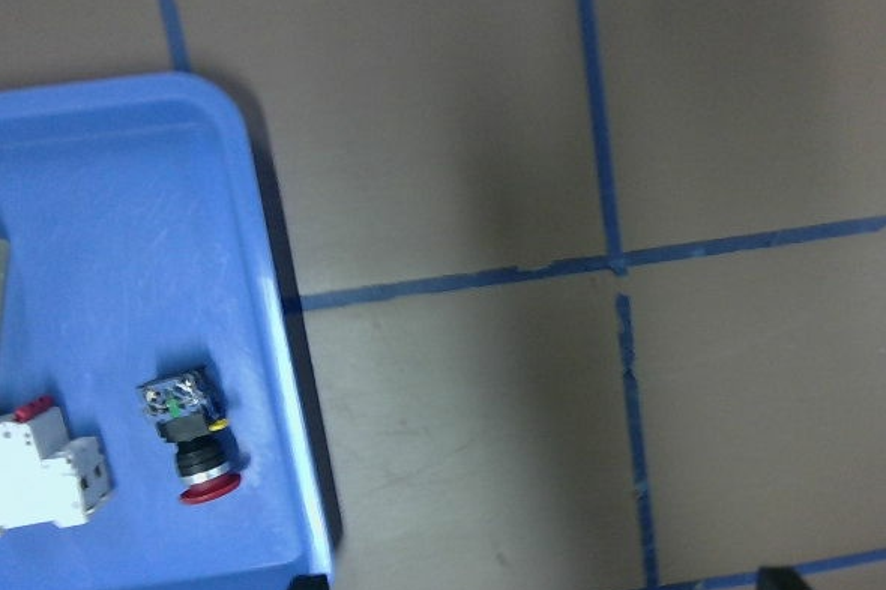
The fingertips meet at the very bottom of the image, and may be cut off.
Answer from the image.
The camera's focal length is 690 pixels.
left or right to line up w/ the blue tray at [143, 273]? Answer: left
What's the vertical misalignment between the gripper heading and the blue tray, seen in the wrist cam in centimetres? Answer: 6.7 up
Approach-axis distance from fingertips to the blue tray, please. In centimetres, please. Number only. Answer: 24.8
